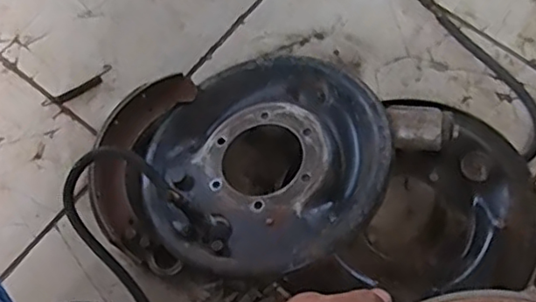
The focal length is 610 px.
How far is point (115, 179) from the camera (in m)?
0.695
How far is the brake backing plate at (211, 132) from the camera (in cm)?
66.5
